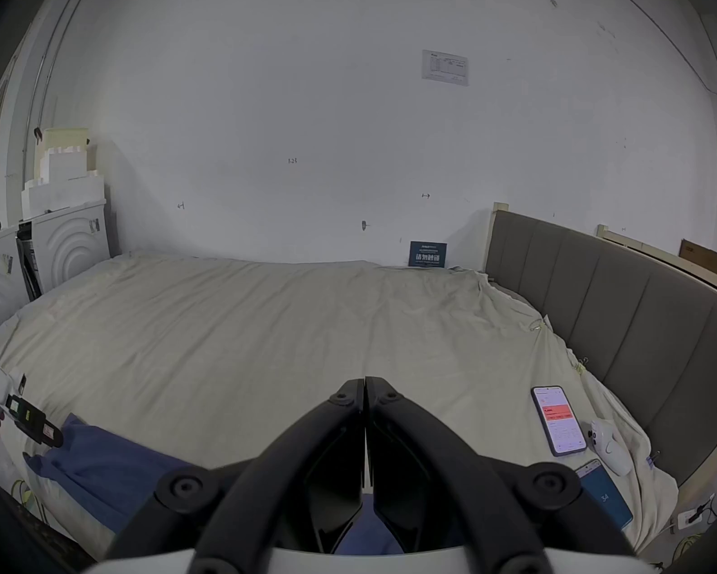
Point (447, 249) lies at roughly 1161 millimetres from the camera.
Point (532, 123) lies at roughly 893 millimetres from the camera.
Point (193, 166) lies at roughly 1023 millimetres from the camera.
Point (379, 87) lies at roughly 885 millimetres from the camera.
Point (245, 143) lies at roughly 989 millimetres from the camera.
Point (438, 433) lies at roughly 66 millimetres from the camera.
